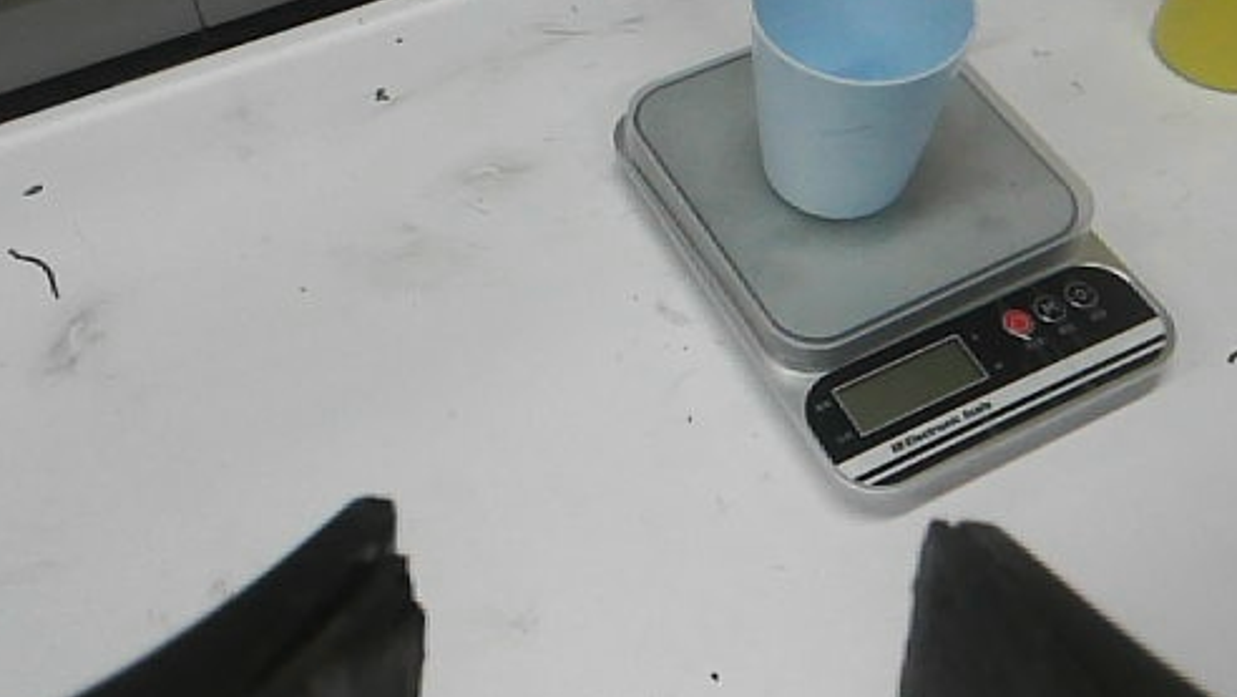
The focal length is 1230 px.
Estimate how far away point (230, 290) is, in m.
0.488
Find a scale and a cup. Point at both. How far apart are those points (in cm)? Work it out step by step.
Scale: at (931, 335), depth ≈ 45.0 cm
Cup: at (861, 13), depth ≈ 44.9 cm
Offset across the image ≈ 12.0 cm
Depth offset = 45.0 − 44.9 = 0.1 cm
Distance = √(offset across the image² + depth offset²) = √(12.0² + 0.1²) = 12.0 cm
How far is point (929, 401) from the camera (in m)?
0.434
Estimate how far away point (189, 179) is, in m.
0.520
